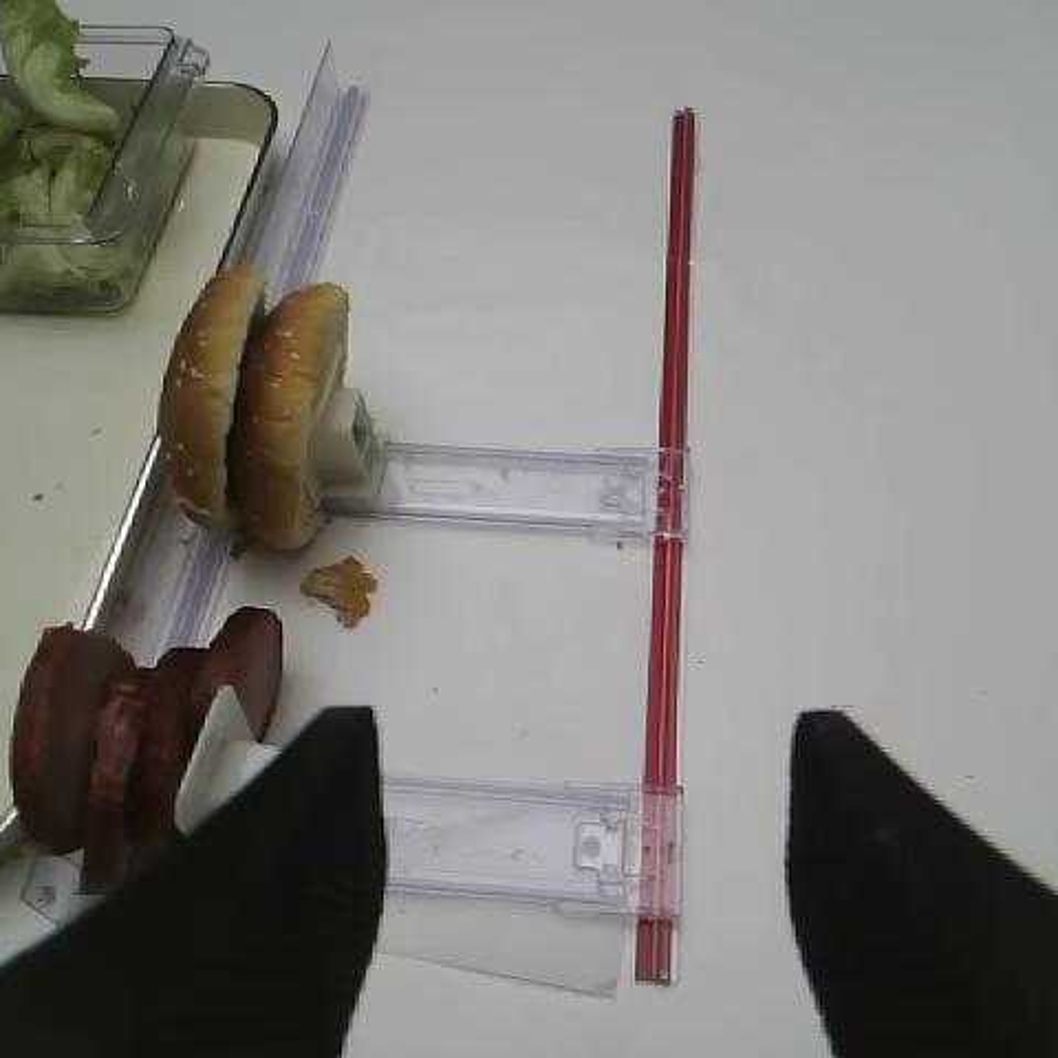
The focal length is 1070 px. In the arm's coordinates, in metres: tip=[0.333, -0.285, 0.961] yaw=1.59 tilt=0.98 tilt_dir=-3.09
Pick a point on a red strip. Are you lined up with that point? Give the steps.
Red strip: pixel (666, 583)
Spot straight below the gripper: below the image
Error right in the image ≈ 0.023 m
Error up in the image ≈ 0.149 m
Image right, in the arm's axes = (cos(yaw), sin(yaw)) = (cos(1.59), sin(1.59)) = (-0.019, 1.000)
Image up, in the arm's axes = (-sin(yaw), cos(yaw)) = (-1.000, -0.019)
Move = error right × image right + error up × image up = 0.023 × (-0.019, 1.000) + 0.149 × (-1.000, -0.019) = (-0.149, 0.020) m
Goal = tip + move = (0.333, -0.285) + (-0.149, 0.020) = (0.184, -0.265) m
Distance to move = √((-0.149)² + 0.020²) = 0.150 m
Lined up (within 0.02 m)? 0.150 ≥ 0.02, so no
